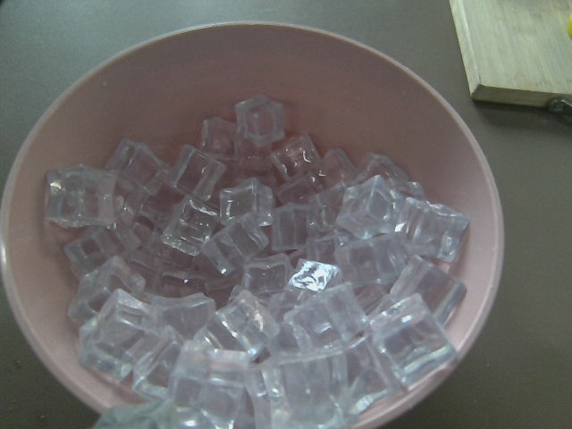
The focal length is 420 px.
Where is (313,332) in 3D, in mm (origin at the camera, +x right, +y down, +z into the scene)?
(11, 49, 178)

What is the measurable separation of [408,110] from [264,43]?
0.279 ft

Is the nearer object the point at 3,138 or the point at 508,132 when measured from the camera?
the point at 3,138

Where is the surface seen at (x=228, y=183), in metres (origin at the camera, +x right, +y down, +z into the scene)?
(-0.035, -0.020, 0.254)

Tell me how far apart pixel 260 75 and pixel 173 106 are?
52 mm

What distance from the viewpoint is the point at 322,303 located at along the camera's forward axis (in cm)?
18.5

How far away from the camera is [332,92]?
0.771ft

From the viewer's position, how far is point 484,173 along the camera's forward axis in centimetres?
19.2

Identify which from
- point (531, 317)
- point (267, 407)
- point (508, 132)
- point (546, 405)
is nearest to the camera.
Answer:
point (267, 407)

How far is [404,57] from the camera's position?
360 mm

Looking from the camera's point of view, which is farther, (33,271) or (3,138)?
(3,138)

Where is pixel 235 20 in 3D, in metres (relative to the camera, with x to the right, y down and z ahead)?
(-0.045, -0.175, 0.370)

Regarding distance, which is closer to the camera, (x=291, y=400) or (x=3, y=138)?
(x=291, y=400)

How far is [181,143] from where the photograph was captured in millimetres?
248

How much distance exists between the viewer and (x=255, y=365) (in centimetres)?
16.4

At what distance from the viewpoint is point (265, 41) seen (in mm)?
222

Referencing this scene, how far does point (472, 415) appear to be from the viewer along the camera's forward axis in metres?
0.230

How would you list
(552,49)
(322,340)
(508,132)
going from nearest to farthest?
(322,340), (508,132), (552,49)

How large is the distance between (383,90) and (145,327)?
0.542 ft

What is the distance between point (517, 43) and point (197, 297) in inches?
13.48

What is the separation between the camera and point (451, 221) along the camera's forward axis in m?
0.199

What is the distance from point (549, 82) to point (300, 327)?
29.9 cm

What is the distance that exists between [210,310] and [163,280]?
0.056 meters
